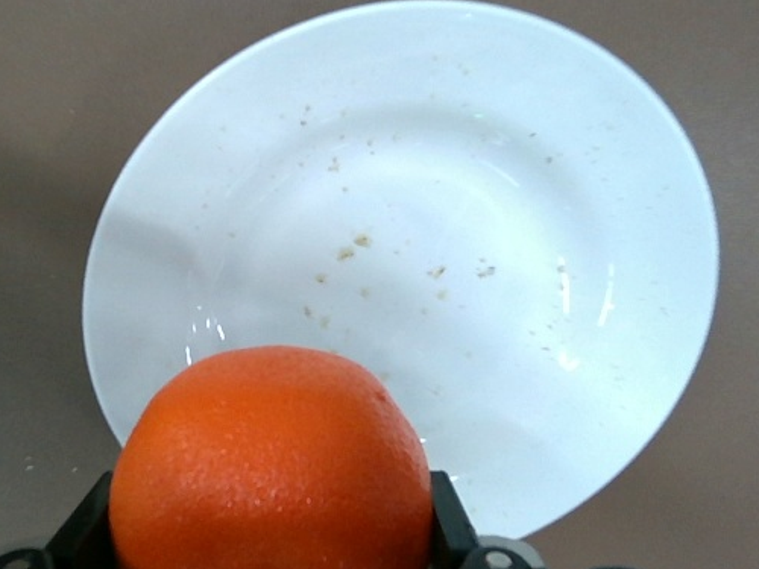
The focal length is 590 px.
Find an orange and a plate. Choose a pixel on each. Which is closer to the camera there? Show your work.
Orange: at (272, 502), depth ≈ 11.6 cm
Plate: at (434, 191), depth ≈ 21.5 cm
Compare the depths: 11.6 < 21.5
Answer: orange
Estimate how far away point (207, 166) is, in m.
0.19
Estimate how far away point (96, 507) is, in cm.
13.4
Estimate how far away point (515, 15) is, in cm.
16.3
